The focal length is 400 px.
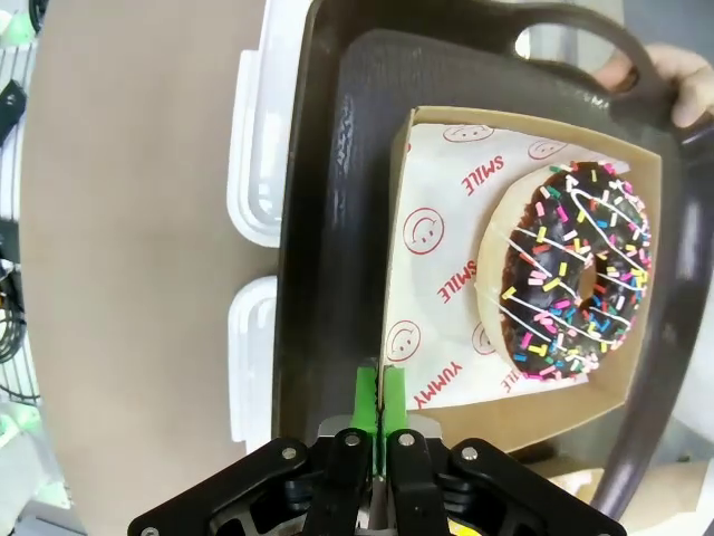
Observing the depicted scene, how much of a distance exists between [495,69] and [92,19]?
1.339ft

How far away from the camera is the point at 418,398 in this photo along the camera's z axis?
0.557 feet

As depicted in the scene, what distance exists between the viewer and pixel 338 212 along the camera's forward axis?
0.573 ft

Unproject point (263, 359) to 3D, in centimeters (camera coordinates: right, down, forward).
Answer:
(-9.9, 8.4, 41.1)

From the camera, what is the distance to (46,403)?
1.235 feet

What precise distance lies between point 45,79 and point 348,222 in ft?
1.31

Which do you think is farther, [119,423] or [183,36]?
[119,423]

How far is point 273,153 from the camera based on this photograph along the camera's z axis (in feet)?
1.19

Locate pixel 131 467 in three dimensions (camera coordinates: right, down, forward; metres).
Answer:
(-0.288, 0.239, 0.418)

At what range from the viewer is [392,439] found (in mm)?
103

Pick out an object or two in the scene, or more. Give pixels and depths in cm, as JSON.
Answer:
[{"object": "sprinkle donut", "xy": [576, 274], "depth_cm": 14.1}]

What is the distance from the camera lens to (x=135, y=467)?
419 millimetres

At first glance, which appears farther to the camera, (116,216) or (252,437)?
(252,437)

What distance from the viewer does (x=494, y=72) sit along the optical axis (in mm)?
168

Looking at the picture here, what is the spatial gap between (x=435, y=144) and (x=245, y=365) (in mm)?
318

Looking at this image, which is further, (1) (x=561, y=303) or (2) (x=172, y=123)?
(2) (x=172, y=123)

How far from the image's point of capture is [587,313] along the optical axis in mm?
149

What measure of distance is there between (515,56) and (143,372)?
17.37 inches
